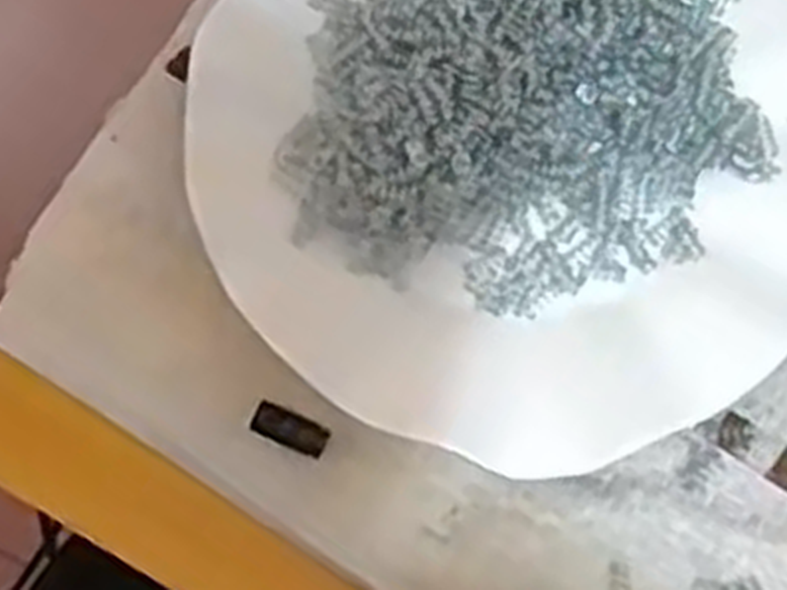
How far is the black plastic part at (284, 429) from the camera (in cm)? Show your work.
Edges: (253, 412), (326, 447)
Physical size ≈ 2.2 cm
Apparent size = √((326 − 253)² + (447 − 412)²) = 81 px
Focal length ≈ 1350 px
Depth = focal length × physical size / apparent size = 1350 × 2.2 / 81 = 36.7 cm
